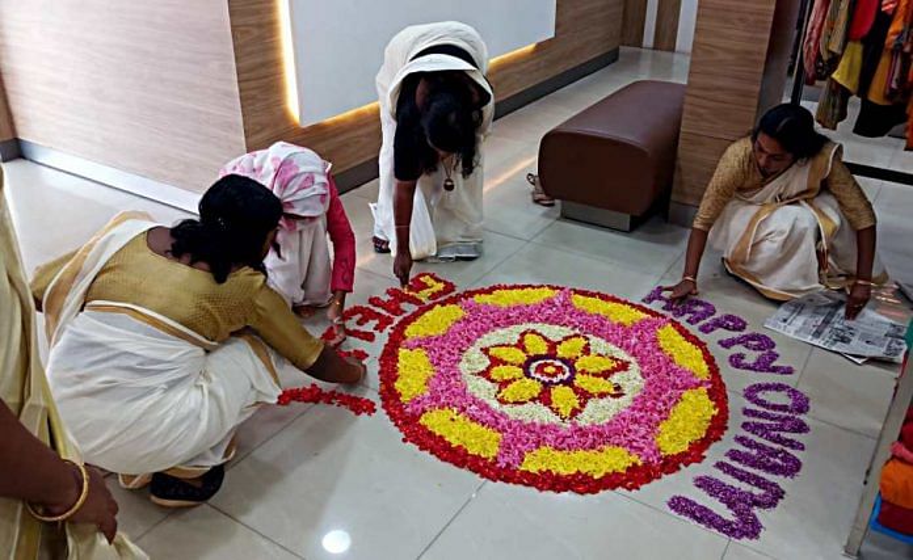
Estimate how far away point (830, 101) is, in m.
2.79
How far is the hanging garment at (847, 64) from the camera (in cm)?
259.6
